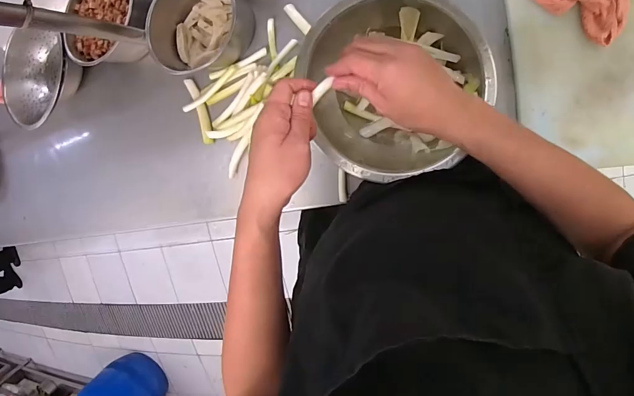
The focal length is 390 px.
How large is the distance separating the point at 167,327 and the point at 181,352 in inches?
6.11

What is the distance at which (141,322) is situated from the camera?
1968 millimetres

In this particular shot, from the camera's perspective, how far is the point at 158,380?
1.961 metres

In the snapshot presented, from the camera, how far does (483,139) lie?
0.350 m

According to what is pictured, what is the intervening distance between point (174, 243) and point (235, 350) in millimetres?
1504

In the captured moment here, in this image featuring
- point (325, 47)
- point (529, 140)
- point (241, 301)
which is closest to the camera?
point (529, 140)

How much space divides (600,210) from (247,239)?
0.357 metres

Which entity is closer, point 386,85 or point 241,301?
point 386,85

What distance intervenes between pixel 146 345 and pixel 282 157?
79.53 inches

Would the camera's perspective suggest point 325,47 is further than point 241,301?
Yes

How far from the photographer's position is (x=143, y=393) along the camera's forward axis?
5.813ft

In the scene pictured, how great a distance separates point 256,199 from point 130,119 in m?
0.788

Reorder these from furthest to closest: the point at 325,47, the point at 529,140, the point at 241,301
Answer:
1. the point at 325,47
2. the point at 241,301
3. the point at 529,140

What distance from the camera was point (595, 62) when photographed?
44.4cm

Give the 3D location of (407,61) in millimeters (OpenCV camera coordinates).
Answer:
(80, -125, 329)

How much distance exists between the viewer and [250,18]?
1.892ft

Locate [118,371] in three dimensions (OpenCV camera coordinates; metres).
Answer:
(-1.077, 0.912, 1.706)

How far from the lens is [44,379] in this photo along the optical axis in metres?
2.203

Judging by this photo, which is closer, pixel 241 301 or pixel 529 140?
pixel 529 140

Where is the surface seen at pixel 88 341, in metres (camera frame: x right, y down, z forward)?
(-1.533, 0.937, 2.091)

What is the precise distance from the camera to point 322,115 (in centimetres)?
55.0

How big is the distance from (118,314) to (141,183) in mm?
1052

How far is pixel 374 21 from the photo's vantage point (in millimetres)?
523
